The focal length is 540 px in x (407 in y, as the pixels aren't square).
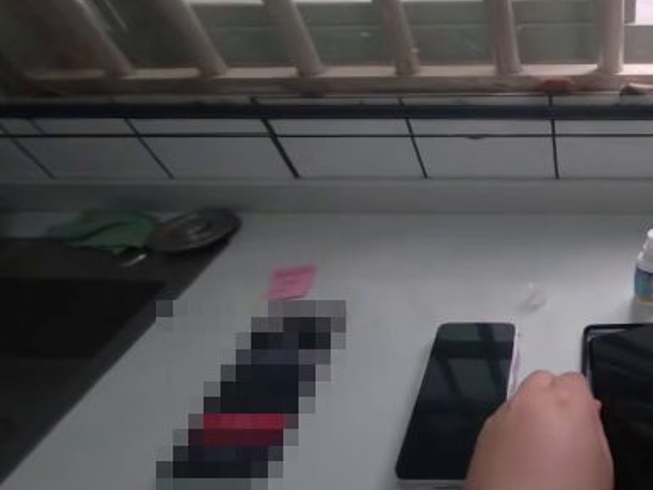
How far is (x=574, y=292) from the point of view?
0.504m

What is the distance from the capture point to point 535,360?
47.1cm

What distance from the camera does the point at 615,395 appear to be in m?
0.424

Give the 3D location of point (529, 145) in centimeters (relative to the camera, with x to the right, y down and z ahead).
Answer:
(19.6, -13.0, 54.5)

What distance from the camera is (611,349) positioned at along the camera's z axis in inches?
17.36

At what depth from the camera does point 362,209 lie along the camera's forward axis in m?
0.672

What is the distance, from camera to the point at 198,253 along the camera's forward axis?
0.729 metres

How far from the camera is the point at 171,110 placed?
2.216 feet

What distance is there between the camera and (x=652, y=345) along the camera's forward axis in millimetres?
435

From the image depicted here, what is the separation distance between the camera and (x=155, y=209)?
0.791 meters

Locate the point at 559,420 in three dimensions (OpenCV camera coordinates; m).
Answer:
(0.132, 0.141, 0.336)
